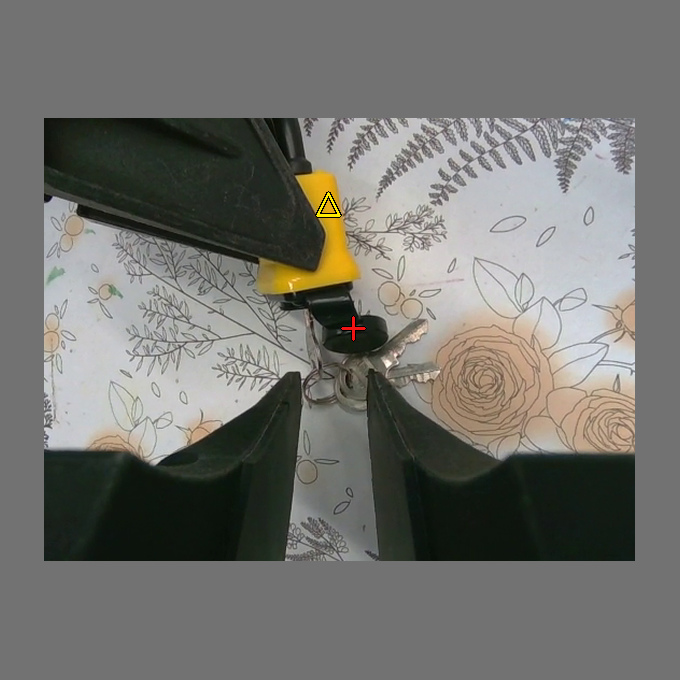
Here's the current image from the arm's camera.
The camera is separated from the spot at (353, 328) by 5.4 in.
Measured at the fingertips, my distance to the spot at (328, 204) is 2.4 in.
